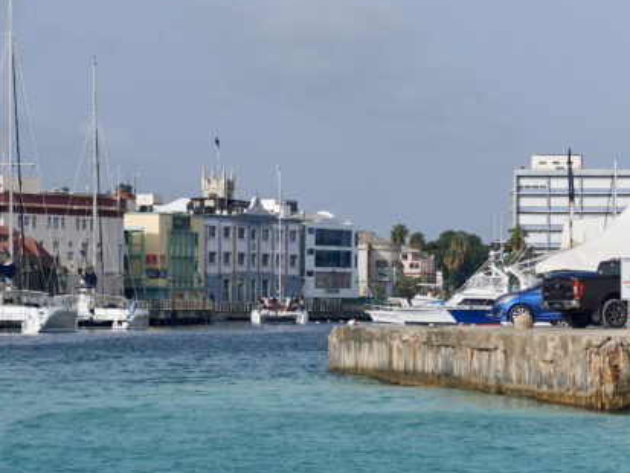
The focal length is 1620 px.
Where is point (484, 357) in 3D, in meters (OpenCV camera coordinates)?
(4.51, 3.25, 44.04)

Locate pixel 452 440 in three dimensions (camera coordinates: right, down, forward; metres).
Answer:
(2.65, 3.95, 31.86)

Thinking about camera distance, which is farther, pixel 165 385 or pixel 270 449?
pixel 165 385

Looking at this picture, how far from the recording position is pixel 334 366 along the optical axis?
189ft

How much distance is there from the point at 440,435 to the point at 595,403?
5269 millimetres

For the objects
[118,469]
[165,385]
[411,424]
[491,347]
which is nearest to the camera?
[118,469]

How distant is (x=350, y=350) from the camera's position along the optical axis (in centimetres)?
5585

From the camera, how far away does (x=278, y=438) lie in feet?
108

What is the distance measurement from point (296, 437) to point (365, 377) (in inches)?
840

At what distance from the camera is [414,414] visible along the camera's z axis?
38036mm

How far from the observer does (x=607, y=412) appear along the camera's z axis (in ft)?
119

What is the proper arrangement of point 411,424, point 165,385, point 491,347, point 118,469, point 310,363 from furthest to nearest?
point 310,363 → point 165,385 → point 491,347 → point 411,424 → point 118,469

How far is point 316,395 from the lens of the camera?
149ft

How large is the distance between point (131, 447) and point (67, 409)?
10.9 meters

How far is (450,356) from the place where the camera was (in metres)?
46.7

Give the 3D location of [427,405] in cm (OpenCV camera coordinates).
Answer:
(279, 419, 4074)

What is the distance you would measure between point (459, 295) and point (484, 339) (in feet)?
90.0

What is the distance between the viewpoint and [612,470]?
88.0ft

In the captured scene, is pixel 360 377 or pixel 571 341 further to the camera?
pixel 360 377

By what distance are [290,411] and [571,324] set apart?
12.7m

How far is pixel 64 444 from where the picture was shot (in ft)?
105

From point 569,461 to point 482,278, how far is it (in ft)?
157

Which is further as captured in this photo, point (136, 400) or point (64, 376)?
point (64, 376)
